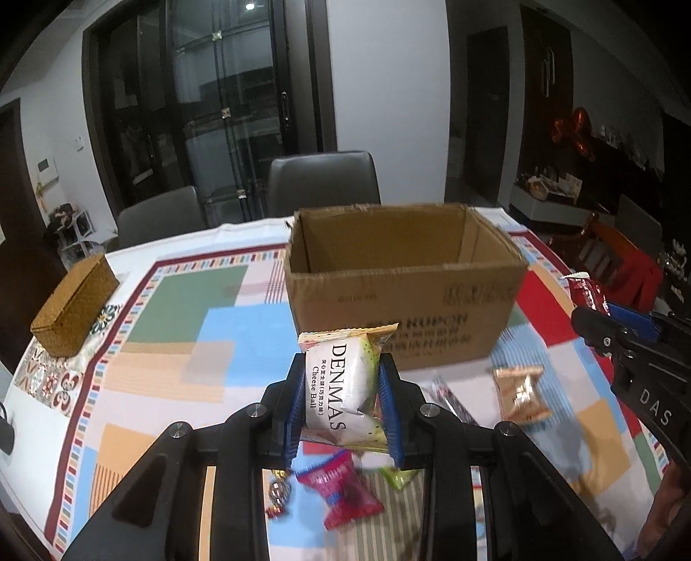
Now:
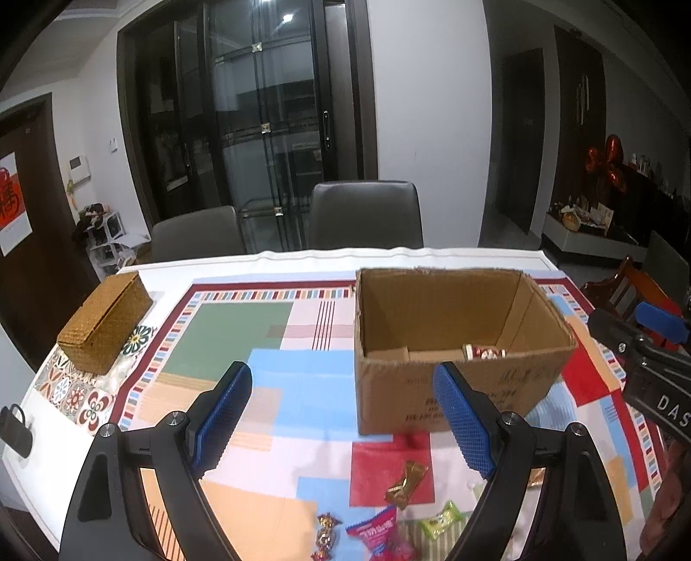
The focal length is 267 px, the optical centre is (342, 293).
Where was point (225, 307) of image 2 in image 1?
[185, 276]
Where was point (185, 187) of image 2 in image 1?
[151, 180]
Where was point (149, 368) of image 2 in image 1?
[115, 341]
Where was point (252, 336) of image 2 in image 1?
[209, 298]
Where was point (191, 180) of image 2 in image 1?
[156, 172]
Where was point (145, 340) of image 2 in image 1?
[111, 317]
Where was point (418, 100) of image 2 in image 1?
[375, 76]
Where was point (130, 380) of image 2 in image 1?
[97, 355]
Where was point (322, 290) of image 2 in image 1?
[276, 252]
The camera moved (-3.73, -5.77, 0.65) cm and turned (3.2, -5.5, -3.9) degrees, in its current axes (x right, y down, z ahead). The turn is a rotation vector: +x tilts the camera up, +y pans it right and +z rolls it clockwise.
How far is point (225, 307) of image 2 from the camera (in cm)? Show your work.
Match in image 1: (185, 276)
Lens distortion: too large to triangulate
Depth: about 52.5 cm
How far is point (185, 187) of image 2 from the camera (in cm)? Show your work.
Match in image 1: (151, 180)
Lens distortion: too large to triangulate
Depth: about 175.6 cm
